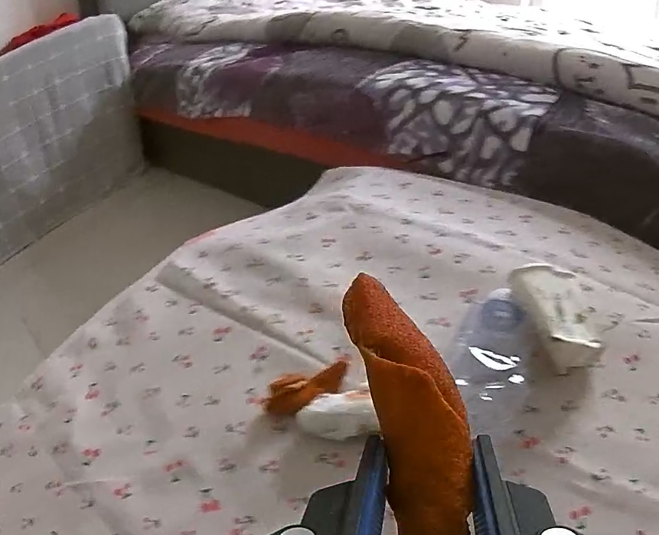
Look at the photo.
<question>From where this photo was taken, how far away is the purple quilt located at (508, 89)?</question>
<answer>Looks like 64.4 cm.</answer>
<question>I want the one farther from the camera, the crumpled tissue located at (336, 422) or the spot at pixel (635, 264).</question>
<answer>The spot at pixel (635, 264) sits farther back.</answer>
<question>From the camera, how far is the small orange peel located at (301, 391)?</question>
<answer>Estimated at 32.3 cm.</answer>
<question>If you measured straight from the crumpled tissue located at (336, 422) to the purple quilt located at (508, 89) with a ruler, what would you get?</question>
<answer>The distance is about 57.3 cm.</answer>
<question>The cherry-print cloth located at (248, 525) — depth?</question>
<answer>About 26.1 cm.</answer>
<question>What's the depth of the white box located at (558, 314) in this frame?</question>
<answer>Roughly 31.9 cm from the viewpoint.</answer>
